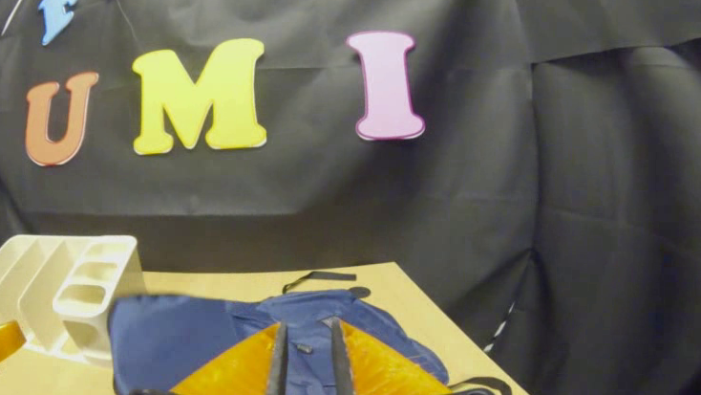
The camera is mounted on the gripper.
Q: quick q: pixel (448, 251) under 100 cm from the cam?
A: Yes.
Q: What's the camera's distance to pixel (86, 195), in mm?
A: Around 590 mm.
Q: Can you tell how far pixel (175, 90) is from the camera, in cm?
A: Roughly 63.0 cm.
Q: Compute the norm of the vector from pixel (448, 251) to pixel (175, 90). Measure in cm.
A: Best guess: 86.9 cm.
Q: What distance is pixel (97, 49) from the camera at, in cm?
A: Pixel (97, 49) sits about 54.9 cm away.
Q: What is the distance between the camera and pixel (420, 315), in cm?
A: I'd estimate 57.2 cm.
